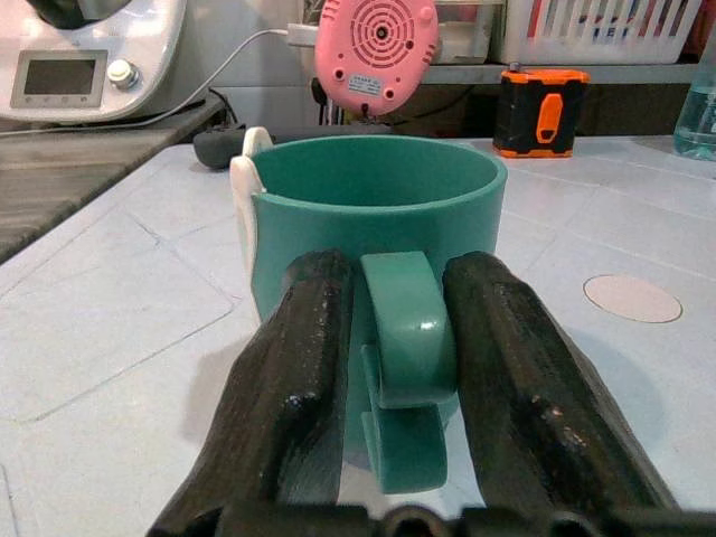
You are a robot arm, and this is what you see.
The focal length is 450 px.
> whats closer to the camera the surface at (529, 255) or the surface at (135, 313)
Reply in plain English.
The closer one is the surface at (135, 313).
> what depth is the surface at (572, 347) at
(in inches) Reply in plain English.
The surface at (572, 347) sits about 2.6 inches away.
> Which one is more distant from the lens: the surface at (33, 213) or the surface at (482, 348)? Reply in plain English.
Looks like the surface at (33, 213).
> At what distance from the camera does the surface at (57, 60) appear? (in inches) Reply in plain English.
About 23.7 inches from the camera.
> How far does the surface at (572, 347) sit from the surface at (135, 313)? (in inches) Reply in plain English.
They're about 8.7 inches apart.
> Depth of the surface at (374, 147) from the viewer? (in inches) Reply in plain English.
7.3 inches from the camera.
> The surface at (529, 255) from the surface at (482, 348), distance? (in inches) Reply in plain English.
Best guess: 9.5 inches.
